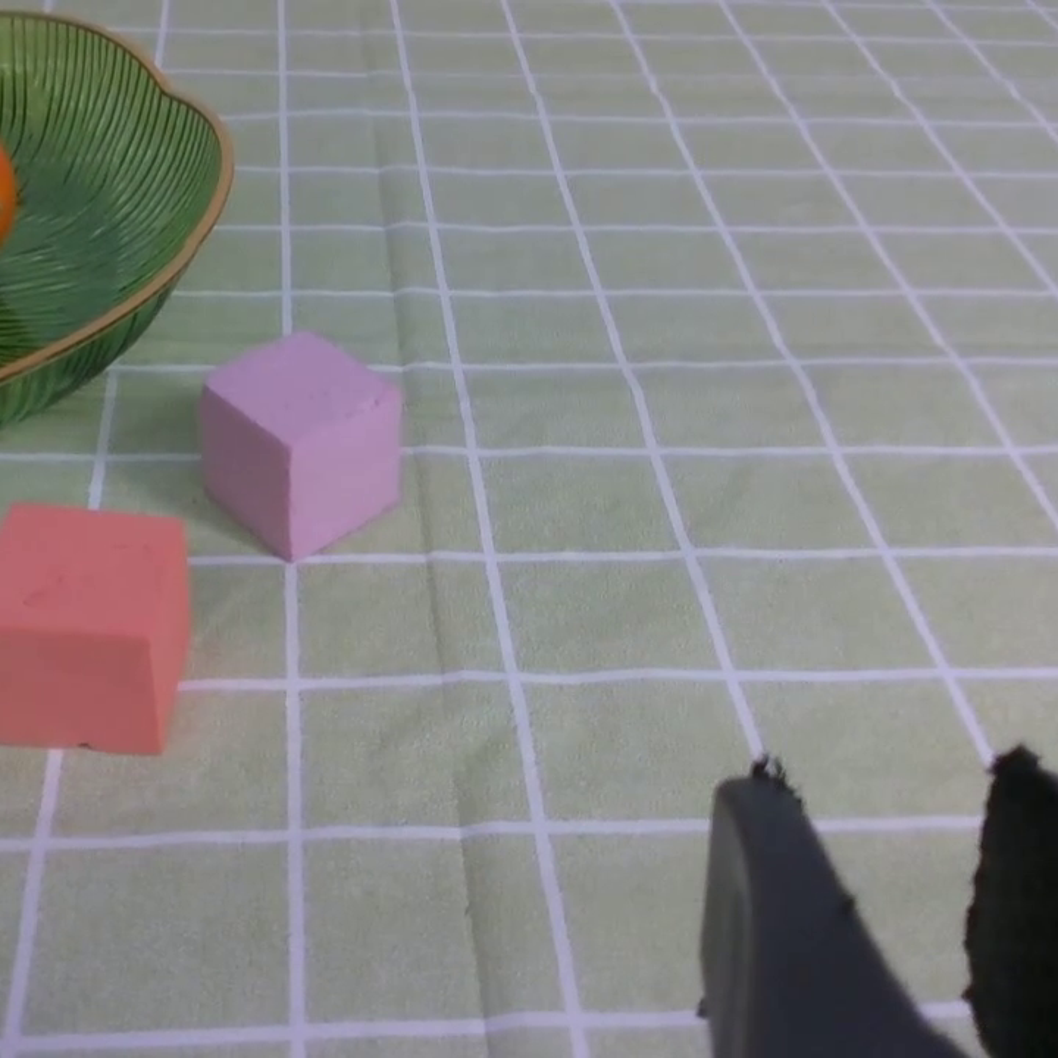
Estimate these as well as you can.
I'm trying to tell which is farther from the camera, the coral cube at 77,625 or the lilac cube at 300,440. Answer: the lilac cube
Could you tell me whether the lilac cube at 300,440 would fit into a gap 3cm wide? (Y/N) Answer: N
